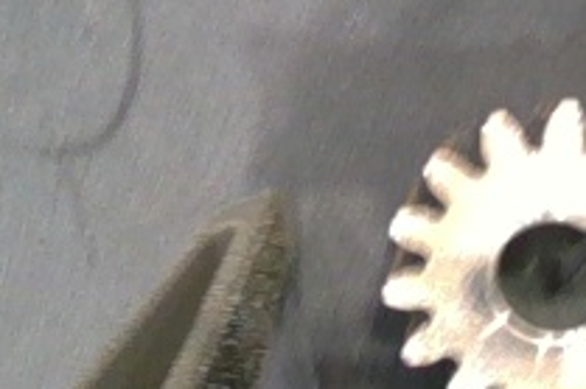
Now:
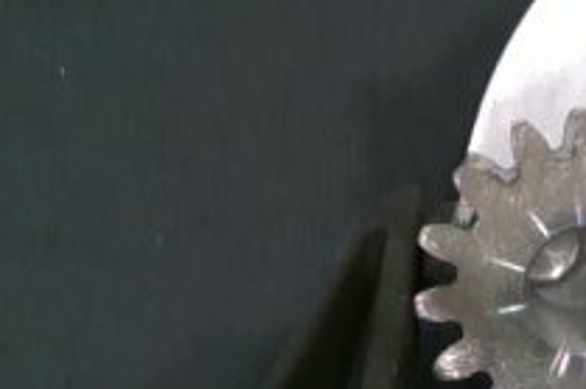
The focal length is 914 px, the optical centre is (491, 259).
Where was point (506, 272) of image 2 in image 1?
moved
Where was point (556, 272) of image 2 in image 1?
moved
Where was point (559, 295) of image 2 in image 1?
moved
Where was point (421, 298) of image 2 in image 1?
on the gripper
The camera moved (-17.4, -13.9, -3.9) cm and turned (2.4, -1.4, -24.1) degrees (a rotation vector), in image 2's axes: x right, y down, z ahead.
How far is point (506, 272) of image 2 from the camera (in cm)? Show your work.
Match in image 1: it moved, so can't triangulate
Estimated depth ≈ 10.5 cm
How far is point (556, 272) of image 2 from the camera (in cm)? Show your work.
Match in image 1: it moved, so can't triangulate
Estimated depth ≈ 11.1 cm
